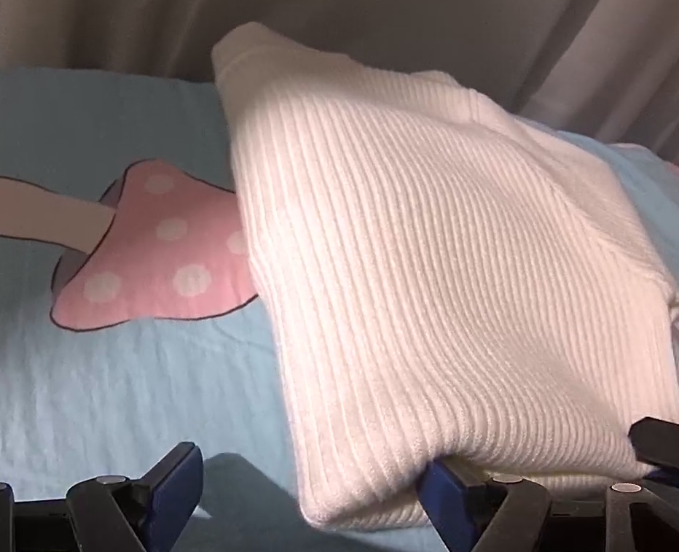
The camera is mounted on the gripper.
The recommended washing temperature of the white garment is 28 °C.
Query: How much distance separates the camera from the white ribbed knit garment near <438, 278> (cm)? Just the number.
Result: 20
Query: Who is nearer to the camera, the surface at <198, 26> or the surface at <203, 551>?
Result: surface at <203, 551>
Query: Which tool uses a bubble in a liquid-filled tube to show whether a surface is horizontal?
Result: A spirit level uses a bubble to show whether a surface is horizontal.
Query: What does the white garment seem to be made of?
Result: Knitted yarn
Query: Depth reading at the surface at <449, 52> (cm)? Just the number.
Result: 49
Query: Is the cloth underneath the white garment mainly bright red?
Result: No, the cloth underneath is mainly light blue.
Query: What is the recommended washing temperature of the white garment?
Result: The recommended washing temperature is 28 °C.
Query: Which is at a greater distance from the camera, the surface at <248, 526> or the surface at <437, 176>?
Result: surface at <437, 176>
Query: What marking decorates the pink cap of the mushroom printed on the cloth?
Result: The pink cap is decorated with pale round spots.
